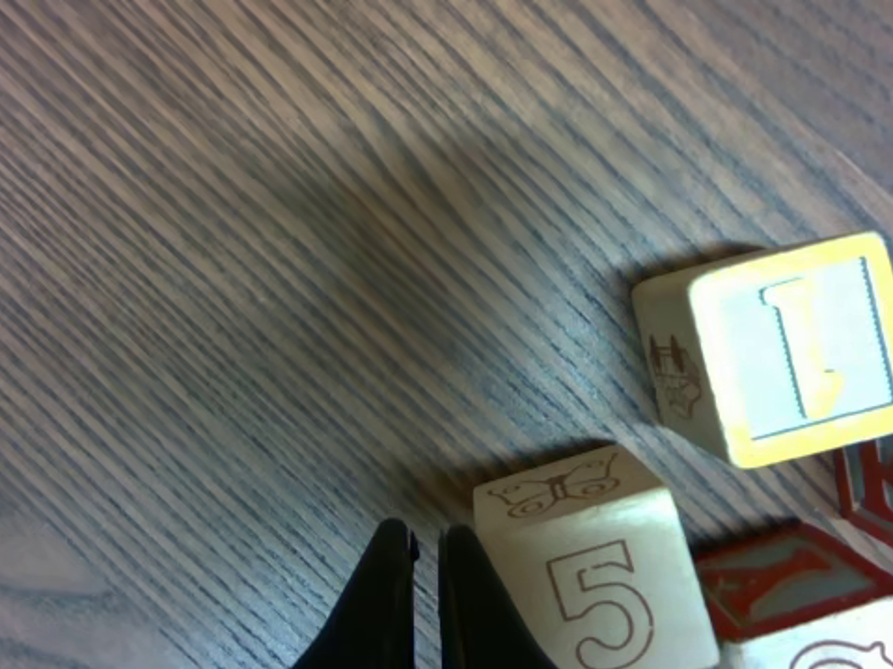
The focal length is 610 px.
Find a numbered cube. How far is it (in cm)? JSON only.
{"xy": [772, 328], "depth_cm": 8.8}
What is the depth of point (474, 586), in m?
0.07
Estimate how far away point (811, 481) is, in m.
0.12
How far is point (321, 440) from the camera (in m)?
0.12
